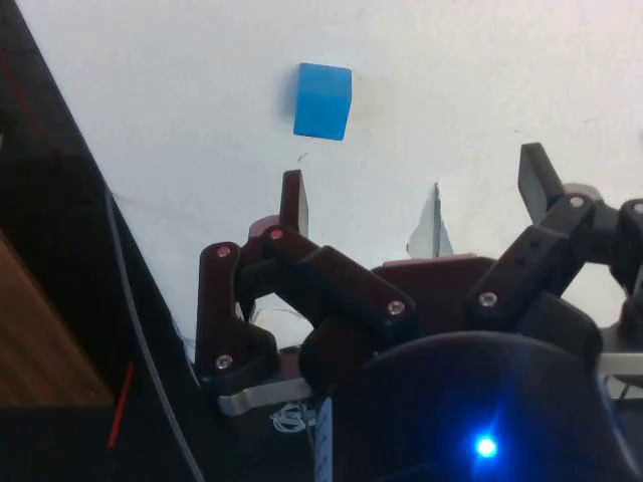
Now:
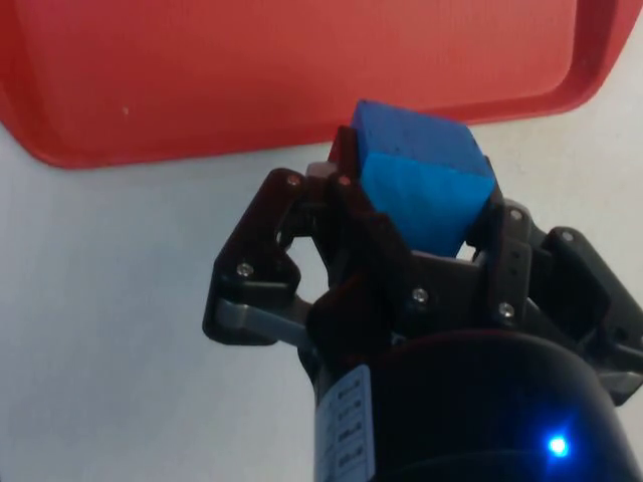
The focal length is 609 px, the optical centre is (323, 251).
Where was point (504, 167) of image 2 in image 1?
out of view
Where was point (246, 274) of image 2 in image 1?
moved
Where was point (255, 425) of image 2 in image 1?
[260, 48]
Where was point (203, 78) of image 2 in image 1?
out of view
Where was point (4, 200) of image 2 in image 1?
out of view
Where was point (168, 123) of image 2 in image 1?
out of view
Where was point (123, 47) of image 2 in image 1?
out of view
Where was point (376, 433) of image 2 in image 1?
on the gripper
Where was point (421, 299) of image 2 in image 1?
moved
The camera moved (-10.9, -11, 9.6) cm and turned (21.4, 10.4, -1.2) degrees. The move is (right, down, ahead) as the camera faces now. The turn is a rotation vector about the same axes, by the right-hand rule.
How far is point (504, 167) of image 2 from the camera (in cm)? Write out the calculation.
Same point in image 1: out of view, so can't triangulate
Estimated depth ≈ 40.2 cm
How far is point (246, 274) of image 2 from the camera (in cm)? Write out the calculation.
Same point in image 1: it moved, so can't triangulate
Estimated depth ≈ 15.2 cm
